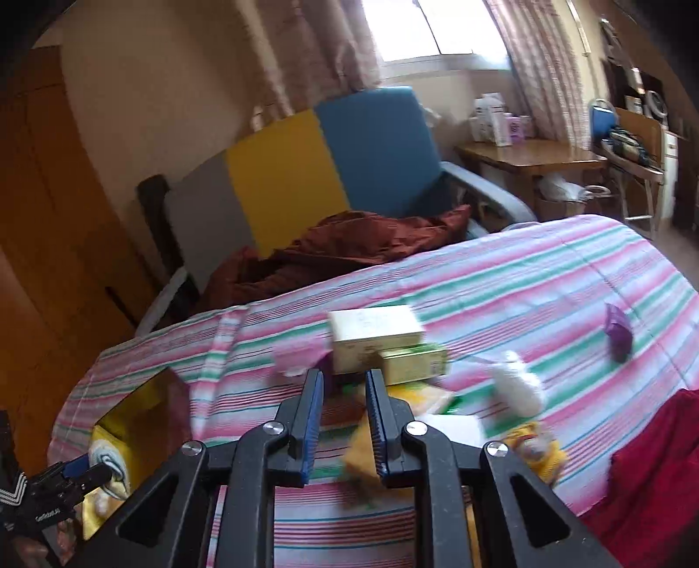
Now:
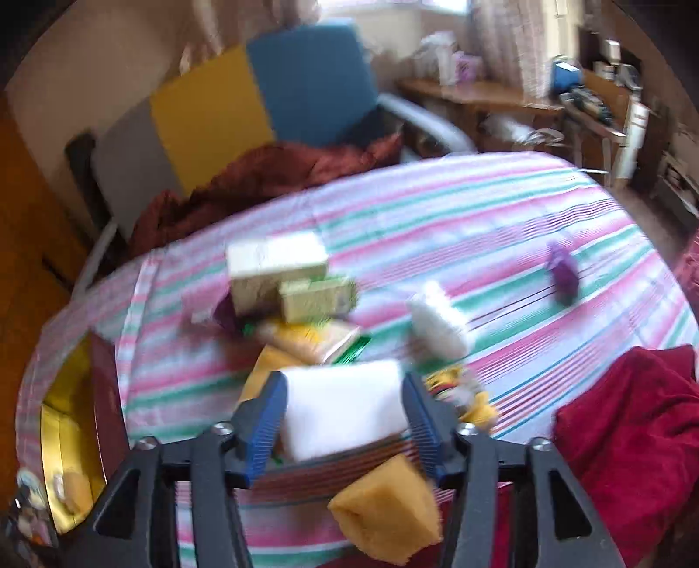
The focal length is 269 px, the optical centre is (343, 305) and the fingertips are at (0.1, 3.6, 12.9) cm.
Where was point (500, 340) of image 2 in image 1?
[568, 397]
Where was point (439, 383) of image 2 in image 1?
[520, 435]
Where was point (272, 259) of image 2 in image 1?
[375, 329]
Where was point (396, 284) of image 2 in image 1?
[478, 352]
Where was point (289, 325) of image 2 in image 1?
[389, 386]
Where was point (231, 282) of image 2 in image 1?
[334, 345]
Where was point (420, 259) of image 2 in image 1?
[497, 328]
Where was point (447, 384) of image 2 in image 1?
[527, 435]
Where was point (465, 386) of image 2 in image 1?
[541, 436]
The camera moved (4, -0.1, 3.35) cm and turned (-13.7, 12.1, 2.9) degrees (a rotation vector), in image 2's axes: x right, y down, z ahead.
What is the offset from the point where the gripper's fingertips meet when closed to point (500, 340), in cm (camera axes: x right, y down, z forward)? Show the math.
Same point in image 1: (568, 397)
Lens distortion: too large to triangulate
Depth ≈ 21.9 cm
Right of the camera ≈ 14.6 cm
Down from the camera ≈ 3.3 cm
From the fingertips = (right, down, depth) − fingertips = (14.6, 3.3, 21.9) − (0.1, 3.6, 12.9) = (14.5, -0.3, 9.0) cm
Would the fingertips close on that exact spot? no
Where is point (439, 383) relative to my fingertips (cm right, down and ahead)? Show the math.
Same point in image 1: (520, 435)
Lens distortion: too large to triangulate
Depth ≈ 17.0 cm
Right of the camera ≈ 6.5 cm
Down from the camera ≈ 5.4 cm
From the fingertips = (right, down, depth) − fingertips = (6.5, 5.4, 17.0) − (0.1, 3.6, 12.9) = (6.4, 1.8, 4.1) cm
Would the fingertips close on that exact spot? no
